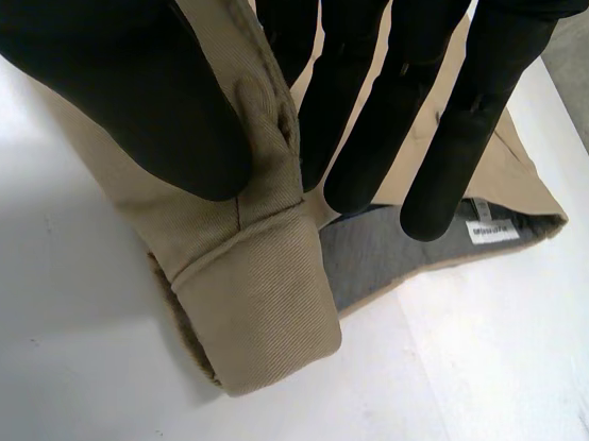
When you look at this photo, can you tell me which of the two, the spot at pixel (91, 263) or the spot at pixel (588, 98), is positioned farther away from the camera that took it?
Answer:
The spot at pixel (588, 98), it's more distant.
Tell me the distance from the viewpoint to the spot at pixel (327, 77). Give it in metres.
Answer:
About 0.133 metres from the camera.
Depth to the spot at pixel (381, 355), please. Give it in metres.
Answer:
Somewhere near 0.206 metres.
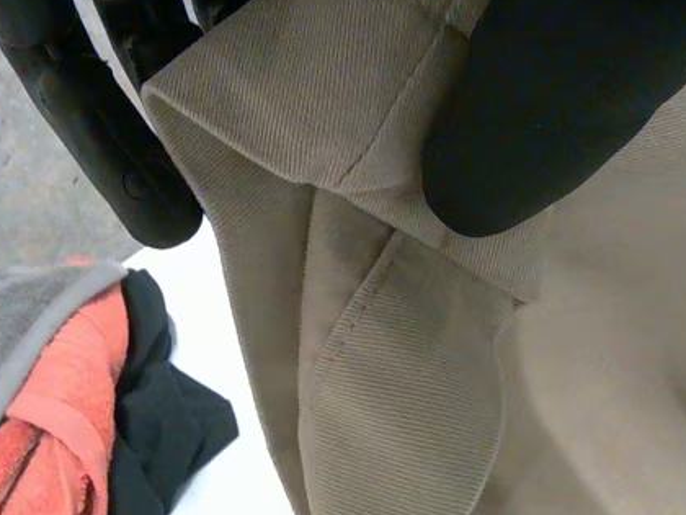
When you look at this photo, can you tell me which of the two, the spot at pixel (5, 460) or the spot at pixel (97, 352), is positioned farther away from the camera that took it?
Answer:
The spot at pixel (97, 352), it's more distant.
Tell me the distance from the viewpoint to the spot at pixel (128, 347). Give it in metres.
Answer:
About 0.399 metres from the camera.
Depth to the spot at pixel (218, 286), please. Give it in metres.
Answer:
Somewhere near 0.526 metres.
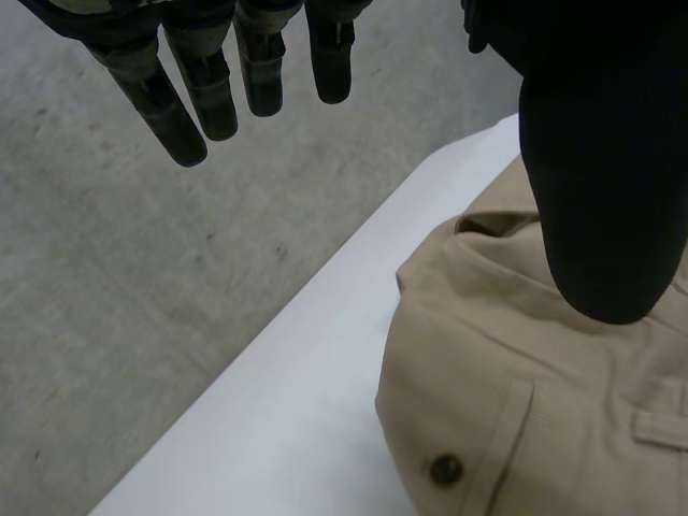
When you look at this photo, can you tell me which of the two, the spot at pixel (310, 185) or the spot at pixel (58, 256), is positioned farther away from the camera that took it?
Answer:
The spot at pixel (310, 185), it's more distant.
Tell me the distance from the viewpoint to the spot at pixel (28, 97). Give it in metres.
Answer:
About 0.536 metres from the camera.
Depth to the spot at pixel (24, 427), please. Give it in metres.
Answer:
Somewhere near 0.505 metres.
